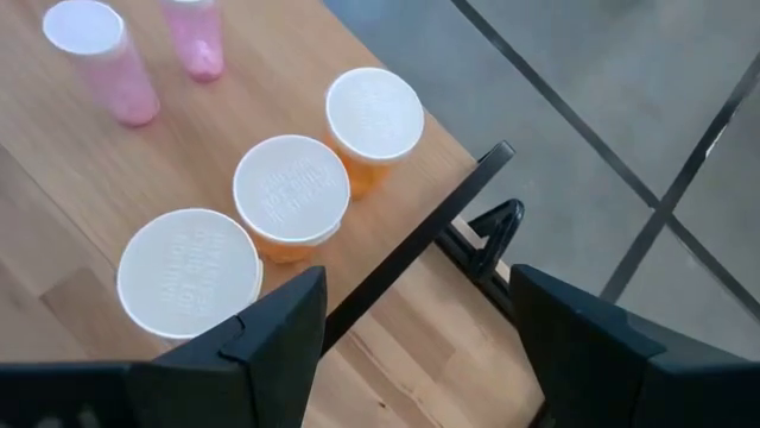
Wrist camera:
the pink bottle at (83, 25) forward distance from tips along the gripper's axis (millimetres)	72
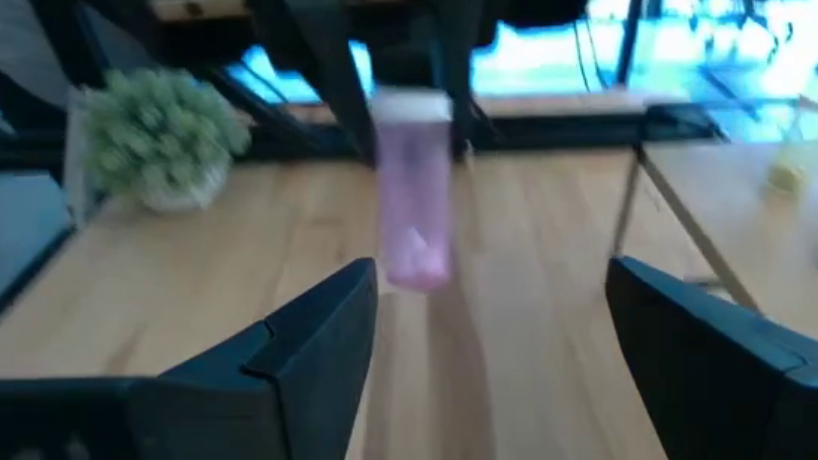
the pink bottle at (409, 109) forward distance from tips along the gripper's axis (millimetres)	59
